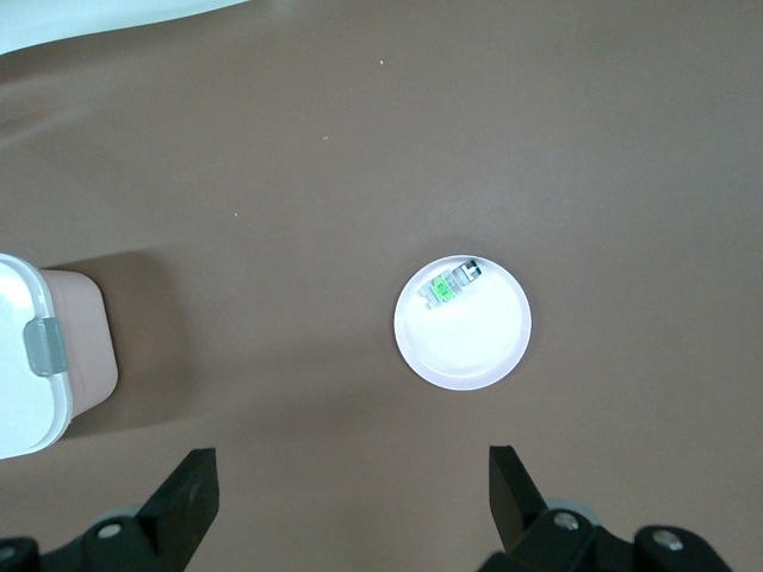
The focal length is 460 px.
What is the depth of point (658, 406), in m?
0.632
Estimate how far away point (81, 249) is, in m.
0.677
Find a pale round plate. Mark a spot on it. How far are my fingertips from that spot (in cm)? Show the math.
Where the fingertips would meet: pixel (353, 455), depth ≈ 16.4 cm
Pale round plate: pixel (465, 344), depth ≈ 64.4 cm
Ahead = object depth - fingertip depth = 64.4 - 16.4 = 48.0 cm
Right of the fingertips ≈ 12.4 cm
Down from the fingertips ≈ 2.0 cm
Straight-line distance = √(ahead² + right² + down²) = √(48.0² + 12.4² + 2.0²) = 49.6 cm
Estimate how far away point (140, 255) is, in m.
0.672
